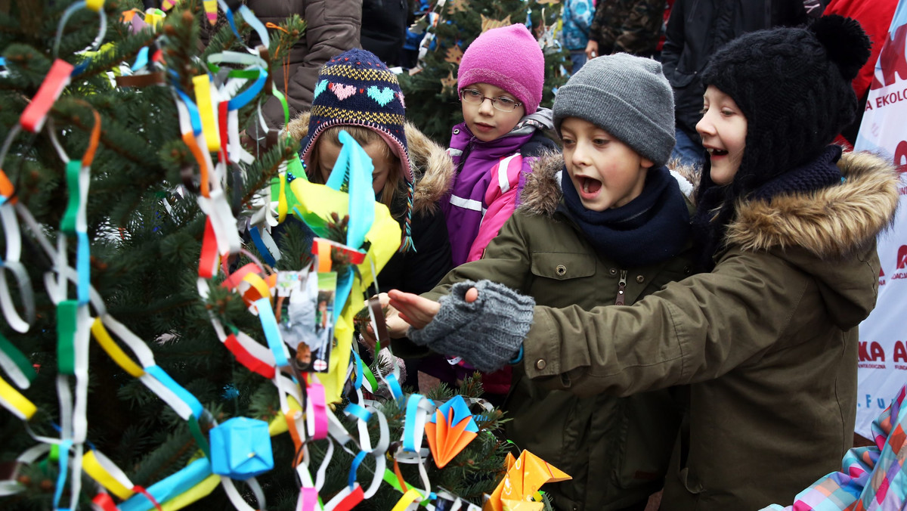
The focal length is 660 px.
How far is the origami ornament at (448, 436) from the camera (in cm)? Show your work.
Edges: (458, 394), (439, 468)
Physical size ≈ 17.1 cm
Size in pixels = √((458 - 439)² + (468 - 394)²) = 76 px
Distance from the camera = focal length · physical size / size in pixels = 660 · 17.1 / 76 = 148.5 cm
